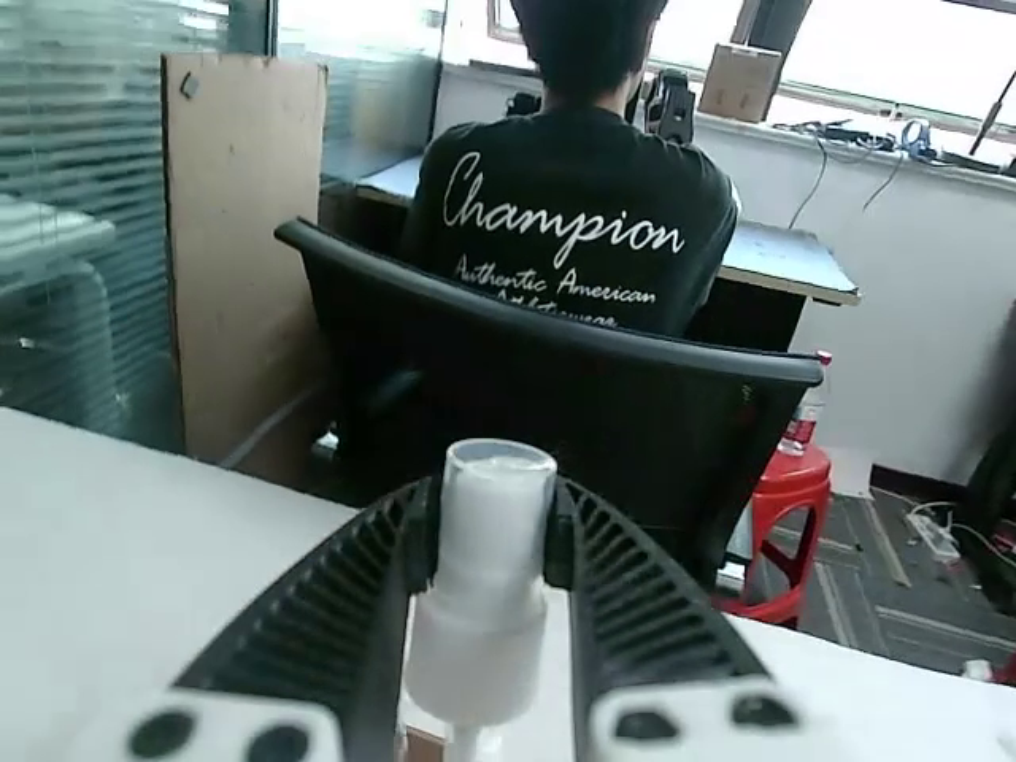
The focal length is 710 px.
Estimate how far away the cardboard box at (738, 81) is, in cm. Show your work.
Real size ≈ 17.2 cm
Endpoints: (708, 74), (773, 90)
Size in pixels = √((773 - 708)² + (90 - 74)²) = 67 px
Depth = focal length · real size / size in pixels = 710 · 17.2 / 67 = 182.3 cm
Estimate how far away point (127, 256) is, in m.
1.036
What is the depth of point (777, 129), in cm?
191.4
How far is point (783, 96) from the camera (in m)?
2.016
